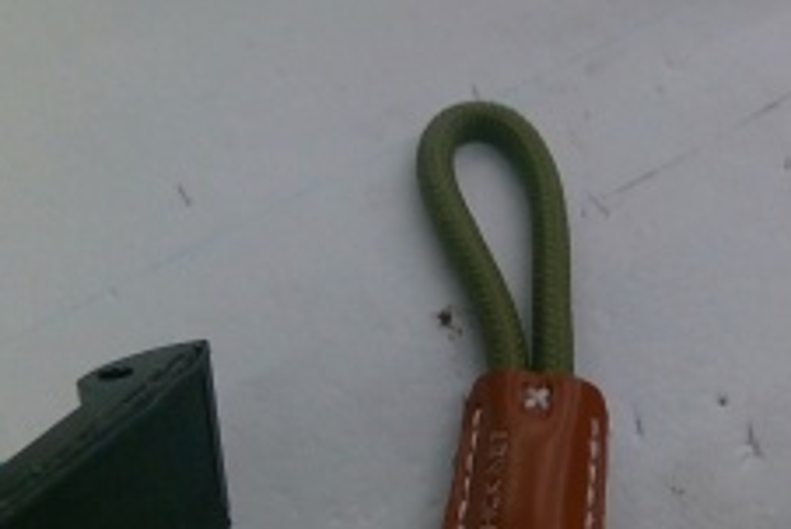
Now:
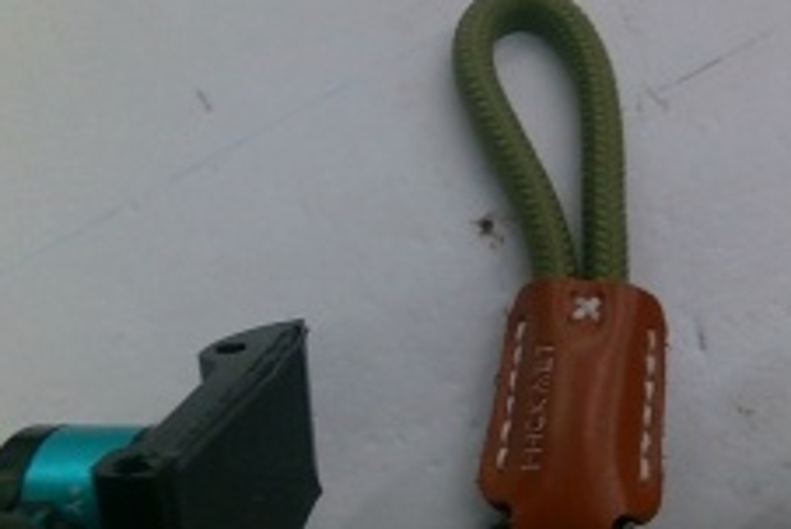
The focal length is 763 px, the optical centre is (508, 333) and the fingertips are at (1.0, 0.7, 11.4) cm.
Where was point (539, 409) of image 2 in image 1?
[494, 490]
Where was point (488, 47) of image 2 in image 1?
[448, 156]
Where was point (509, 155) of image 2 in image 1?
[468, 256]
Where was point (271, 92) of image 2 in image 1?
[247, 189]
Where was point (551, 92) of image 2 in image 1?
[505, 198]
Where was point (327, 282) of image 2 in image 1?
[296, 367]
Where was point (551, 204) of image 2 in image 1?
[505, 302]
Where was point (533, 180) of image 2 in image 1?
[489, 279]
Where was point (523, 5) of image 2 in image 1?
[480, 120]
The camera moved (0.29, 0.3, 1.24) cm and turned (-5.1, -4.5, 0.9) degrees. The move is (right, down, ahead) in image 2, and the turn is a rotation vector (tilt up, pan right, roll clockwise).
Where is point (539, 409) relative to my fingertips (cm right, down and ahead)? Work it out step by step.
Match in image 1: (494, 490)
Lens distortion: small
Corrected for the turn = (494, 490) rotated by (5.1, 4.5, -0.9) degrees = (556, 420)
Shift in x = 556 - 539 = 17 px
Pixels from centre = 556 - 508 = 48 px
Depth = (focal length * move right - pixels from centre * move ahead) / shift = (763 * 0.29 - 48 * 1.24) / 17 = (221.27 - 59.52) / 17 = 161.75 / 17 = 9.5 cm
Right of the camera = (x - centre x) * depth / focal length = (539 - 508) * 9.5 / 763 = 0.4 cm
Down from the camera = (y - centre y) * depth / focal length = (409 - 333) * 9.5 / 763 = 0.9 cm
Offset = (right, down, depth) - fingertips = (0.4, 0.9, 9.5) - (1.0, 0.7, 11.4) = (-0.6, 0.2, -1.9) cm
If I closed now, would that point be between the fingertips? yes
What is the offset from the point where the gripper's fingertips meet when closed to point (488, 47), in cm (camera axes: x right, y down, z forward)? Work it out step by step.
Match in image 1: (448, 156)
Lens distortion: small
Corrected for the turn = (448, 156) rotated by (5.1, 4.5, -0.9) degrees = (504, 84)
Shift in y = 84 - 47 = 37 px
Pixels from centre = 84 - 333 = -249 px
Depth = (focal length * move down - pixels from centre * move ahead) / shift = (763 * 0.3 - (-249) * 1.24) / 37 = (228.9 - (-308.76)) / 37 = 537.66 / 37 = 14.5 cm
Right of the camera = (x - centre x) * depth / focal length = (488 - 508) * 14.5 / 763 = -0.4 cm
Down from the camera = (y - centre y) * depth / focal length = (47 - 333) * 14.5 / 763 = -5.4 cm
Offset = (right, down, depth) - fingertips = (-0.4, -5.4, 14.5) - (1.0, 0.7, 11.4) = (-1.4, -6.1, 3.1) cm
If I closed now, would that point be between the fingertips? no
